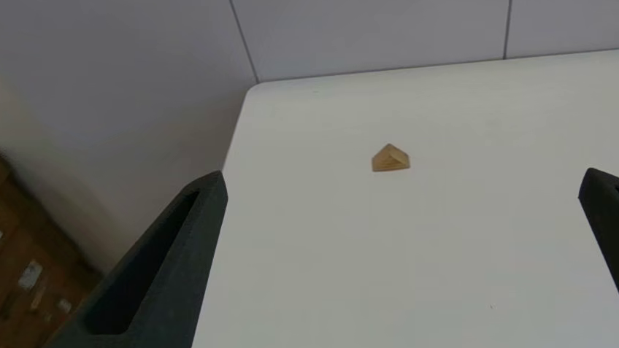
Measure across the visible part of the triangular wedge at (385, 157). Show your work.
Physical size ≈ 4.7 cm
Endpoints: (371, 159), (408, 156)
Size in the image = sqrt((408 - 371)^2 + (159 - 156)^2) = 37 px
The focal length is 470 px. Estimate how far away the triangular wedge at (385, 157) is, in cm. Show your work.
Distance from the camera = focal length * physical size / size in the image = 470 * 4.7 / 37 = 59.7 cm
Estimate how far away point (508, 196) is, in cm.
54.9
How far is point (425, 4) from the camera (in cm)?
67.5
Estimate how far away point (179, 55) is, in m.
0.73
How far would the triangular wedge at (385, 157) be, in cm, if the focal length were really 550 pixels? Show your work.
Distance from the camera = focal length * physical size / size in the image = 550 * 4.7 / 37 = 69.9 cm
